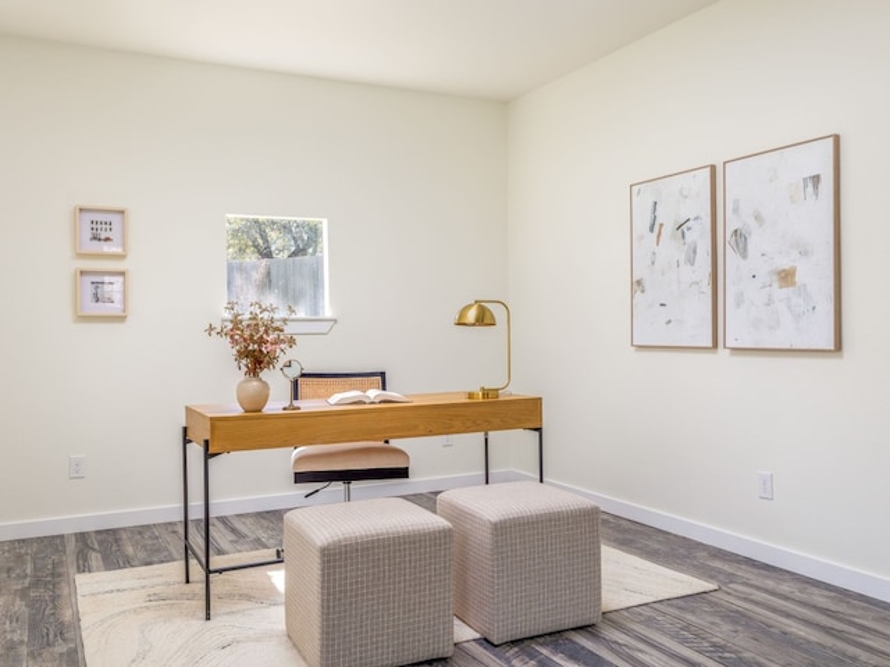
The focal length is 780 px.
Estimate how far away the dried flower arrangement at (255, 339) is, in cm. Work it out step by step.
Endpoints: (224, 307), (282, 360)
True span: about 30.7 cm
Apparent span = sqrt((282 - 224)^2 + (360 - 307)^2) = 79 px
Distance = focal length * true span / apparent span = 780 * 30.7 / 79 = 303.1 cm
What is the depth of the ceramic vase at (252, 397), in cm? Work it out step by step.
Endpoints: (252, 376), (252, 413)
True span: about 13.7 cm
Apparent span = 413 - 376 = 37 px
Distance = focal length * true span / apparent span = 780 * 13.7 / 37 = 288.8 cm
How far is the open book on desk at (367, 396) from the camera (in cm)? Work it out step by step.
Endpoints: (327, 400), (406, 397)
True span: about 32.3 cm
Apparent span = sqrt((406 - 327)^2 + (400 - 397)^2) = 79 px
Distance = focal length * true span / apparent span = 780 * 32.3 / 79 = 318.9 cm
